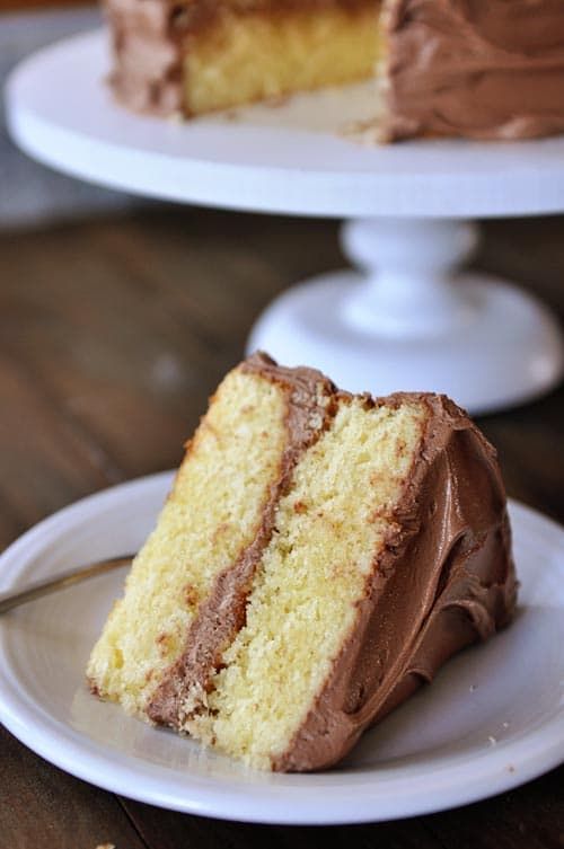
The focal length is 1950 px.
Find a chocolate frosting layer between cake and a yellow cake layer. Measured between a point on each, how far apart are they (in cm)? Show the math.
Chocolate frosting layer between cake: at (241, 573), depth: about 54.6 cm
Yellow cake layer: at (311, 578), depth: about 53.3 cm
Difference across the image: about 1.9 cm
Depth difference = 54.6 - 53.3 = 1.3 cm
Straight-line distance = sqrt(difference across the image^2 + depth difference^2) = sqrt(1.9^2 + 1.3^2) = 2.3 cm
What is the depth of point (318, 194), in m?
0.707
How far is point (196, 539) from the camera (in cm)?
55.9
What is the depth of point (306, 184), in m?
0.708
